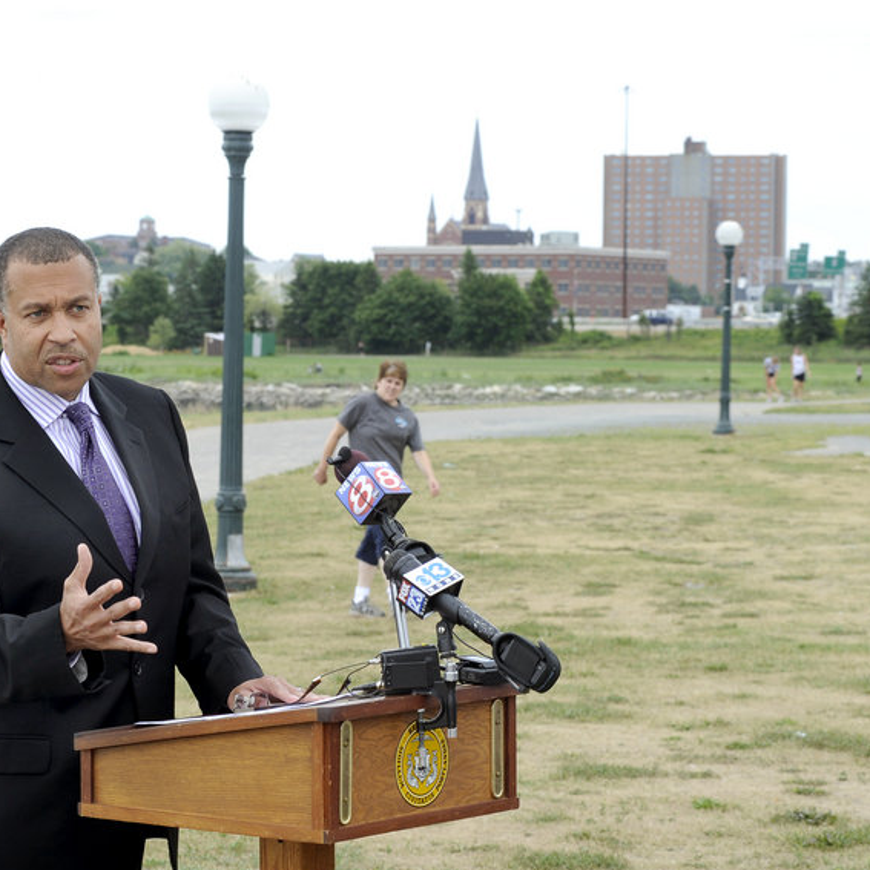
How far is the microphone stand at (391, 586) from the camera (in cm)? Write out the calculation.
Opposite edges: (383, 519), (405, 647)
True size across the view ≈ 23.7 cm
Size in pixels = √((405 − 383)² + (647 − 519)²) = 130 px
Focal length ≈ 1620 px
Depth = focal length × true size / size in pixels = 1620 × 23.7 / 130 = 295.3 cm
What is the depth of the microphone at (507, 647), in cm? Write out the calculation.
Opposite edges: (387, 558), (547, 691)
True size across the view ≈ 35.5 cm
Size in pixels = √((547 − 387)² + (691 − 558)²) = 208 px
Depth = focal length × true size / size in pixels = 1620 × 35.5 / 208 = 276.5 cm
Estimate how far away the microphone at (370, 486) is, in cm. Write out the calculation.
Opposite edges: (338, 450), (393, 516)
True size across the view ≈ 16.0 cm
Size in pixels = √((393 − 338)² + (516 − 450)²) = 86 px
Depth = focal length × true size / size in pixels = 1620 × 16.0 / 86 = 301.4 cm
